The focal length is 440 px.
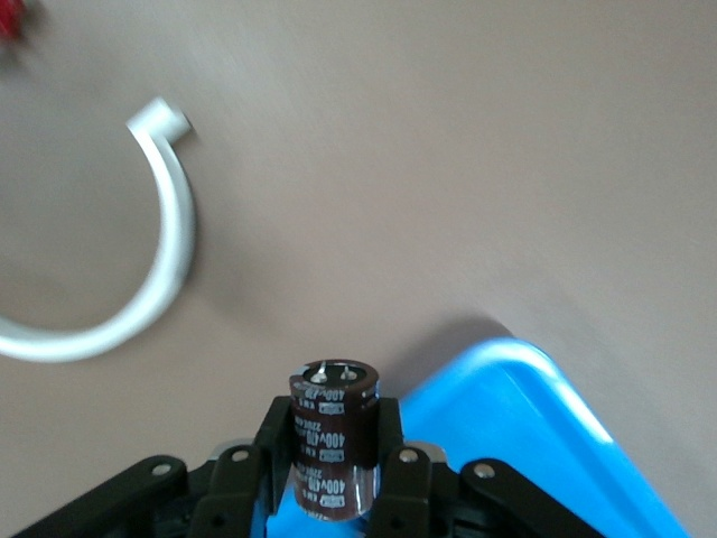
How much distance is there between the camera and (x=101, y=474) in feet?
0.940

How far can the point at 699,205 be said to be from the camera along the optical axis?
0.281 m

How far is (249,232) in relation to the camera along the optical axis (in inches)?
10.72

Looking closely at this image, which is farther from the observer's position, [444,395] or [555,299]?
[555,299]

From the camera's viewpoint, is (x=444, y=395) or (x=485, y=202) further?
(x=485, y=202)

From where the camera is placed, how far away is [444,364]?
28.6 cm

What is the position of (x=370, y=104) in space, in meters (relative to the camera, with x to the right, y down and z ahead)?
(0.005, -0.104, 0.266)

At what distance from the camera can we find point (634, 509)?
0.277 meters

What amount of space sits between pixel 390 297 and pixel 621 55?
0.209m

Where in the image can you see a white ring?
(157, 280)

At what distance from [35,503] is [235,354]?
169 millimetres

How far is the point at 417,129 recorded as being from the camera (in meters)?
0.269

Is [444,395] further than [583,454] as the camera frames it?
No

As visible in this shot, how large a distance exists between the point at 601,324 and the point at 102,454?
1.123 ft

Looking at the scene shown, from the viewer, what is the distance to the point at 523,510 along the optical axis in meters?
0.095

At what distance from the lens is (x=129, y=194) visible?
0.876ft

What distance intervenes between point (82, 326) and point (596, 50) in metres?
0.368

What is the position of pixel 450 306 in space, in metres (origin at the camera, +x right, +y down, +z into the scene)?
(0.058, 0.021, 0.282)
